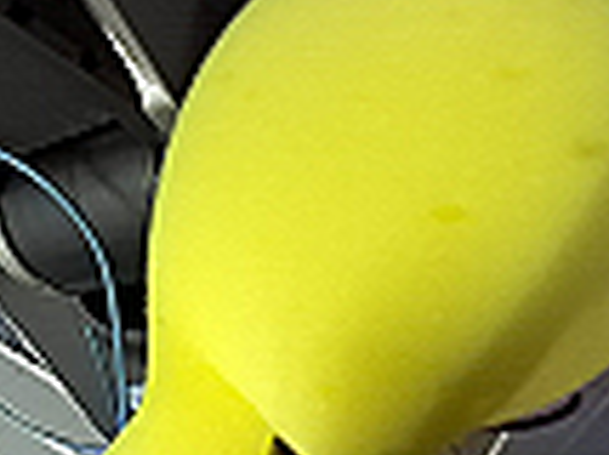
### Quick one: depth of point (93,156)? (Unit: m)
~0.245 m

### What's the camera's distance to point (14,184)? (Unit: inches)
~10.7 in

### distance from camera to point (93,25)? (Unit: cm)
~20.0 cm

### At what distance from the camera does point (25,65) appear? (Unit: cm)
~19.3 cm

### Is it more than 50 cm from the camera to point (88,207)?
no

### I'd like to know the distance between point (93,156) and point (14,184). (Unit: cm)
~6.9 cm

